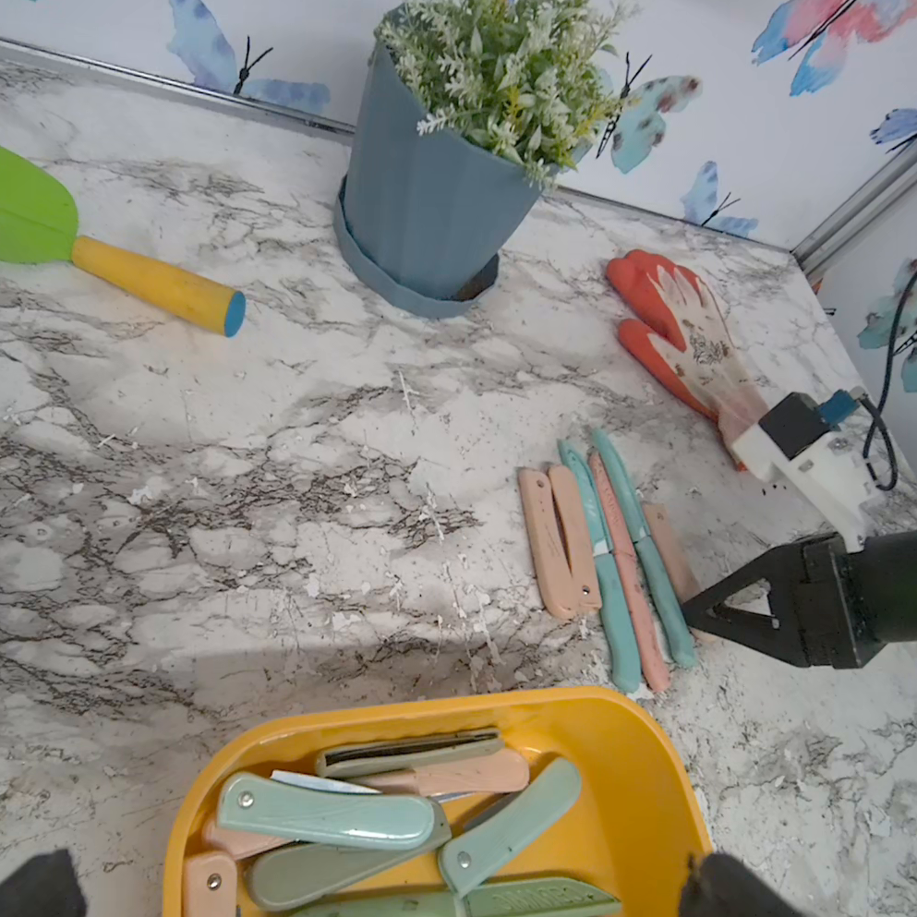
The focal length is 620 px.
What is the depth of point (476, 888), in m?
0.30
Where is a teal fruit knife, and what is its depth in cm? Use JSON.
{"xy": [666, 600], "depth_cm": 42.8}
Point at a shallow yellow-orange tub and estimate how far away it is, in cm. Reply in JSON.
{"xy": [629, 835], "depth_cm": 32.8}
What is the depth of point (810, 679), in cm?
47.0
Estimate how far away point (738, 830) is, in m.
0.39
